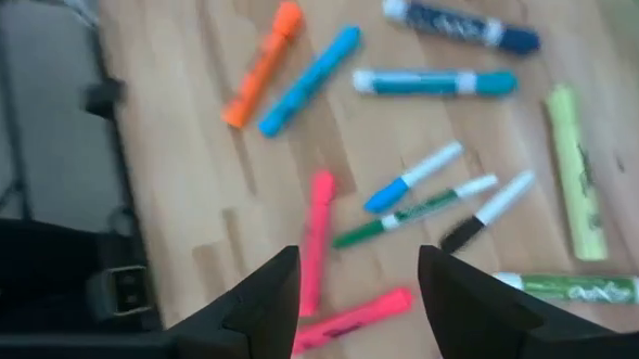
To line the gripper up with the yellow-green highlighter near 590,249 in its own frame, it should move 16.3 cm to the right and 5.7 cm down.
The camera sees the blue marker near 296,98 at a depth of 30.5 cm.
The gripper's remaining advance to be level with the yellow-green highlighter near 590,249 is 10.6 cm.
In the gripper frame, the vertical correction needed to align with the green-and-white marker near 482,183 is 2.7 cm down.
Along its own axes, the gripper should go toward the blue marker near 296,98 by 3.6 cm to the left and 2.9 cm up.
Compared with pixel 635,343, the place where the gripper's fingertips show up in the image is higher.
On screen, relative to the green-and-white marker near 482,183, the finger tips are lower.
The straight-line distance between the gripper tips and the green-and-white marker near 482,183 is 18.9 cm.
